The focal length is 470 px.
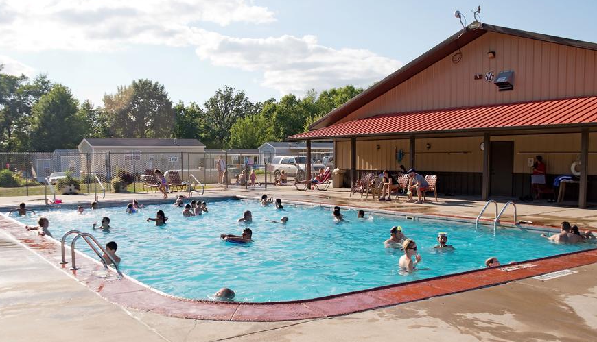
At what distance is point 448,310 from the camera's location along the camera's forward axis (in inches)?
193

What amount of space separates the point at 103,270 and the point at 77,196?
1532 centimetres

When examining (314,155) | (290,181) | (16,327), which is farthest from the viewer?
(314,155)

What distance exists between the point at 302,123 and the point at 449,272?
67.5 meters

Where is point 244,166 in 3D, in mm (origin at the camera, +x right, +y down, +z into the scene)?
(-3042, -273, 26480)

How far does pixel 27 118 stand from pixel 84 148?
1118 inches

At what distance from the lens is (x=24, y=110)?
224 ft

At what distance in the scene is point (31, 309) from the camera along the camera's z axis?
503 centimetres

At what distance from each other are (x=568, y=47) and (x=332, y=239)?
11.1 metres

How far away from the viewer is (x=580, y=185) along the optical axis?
47.7 ft

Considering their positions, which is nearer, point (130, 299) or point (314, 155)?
point (130, 299)

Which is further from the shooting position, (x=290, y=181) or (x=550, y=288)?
(x=290, y=181)

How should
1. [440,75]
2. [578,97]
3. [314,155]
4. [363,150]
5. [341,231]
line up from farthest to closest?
[314,155] > [363,150] > [440,75] > [578,97] > [341,231]

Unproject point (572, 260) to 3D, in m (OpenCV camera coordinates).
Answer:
(4.29, 1.40, 7.30)

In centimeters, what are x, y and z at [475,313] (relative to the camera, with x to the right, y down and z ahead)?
(180, 145, 477)

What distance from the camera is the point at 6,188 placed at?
83.7ft

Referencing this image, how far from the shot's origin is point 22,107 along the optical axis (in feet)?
224

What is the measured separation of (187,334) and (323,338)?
4.04 feet

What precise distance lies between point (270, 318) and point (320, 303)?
0.69 meters

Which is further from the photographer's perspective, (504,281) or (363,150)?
(363,150)

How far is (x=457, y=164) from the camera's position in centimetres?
2014

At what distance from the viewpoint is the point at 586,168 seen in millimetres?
14196

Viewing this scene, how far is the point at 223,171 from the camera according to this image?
28280 mm
